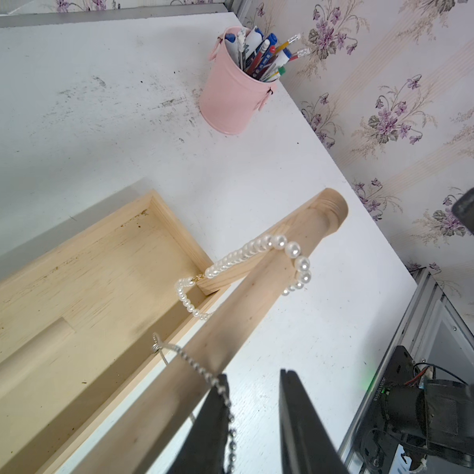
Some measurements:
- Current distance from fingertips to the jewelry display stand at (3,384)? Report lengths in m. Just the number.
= 0.149
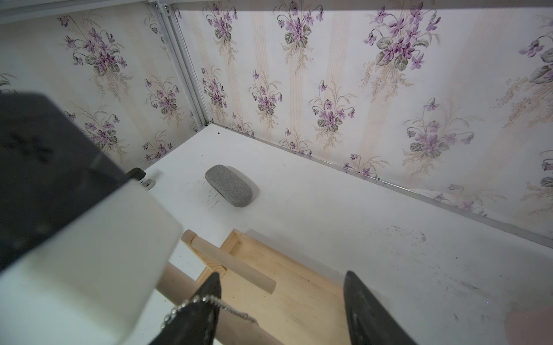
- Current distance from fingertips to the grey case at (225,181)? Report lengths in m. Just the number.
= 0.436
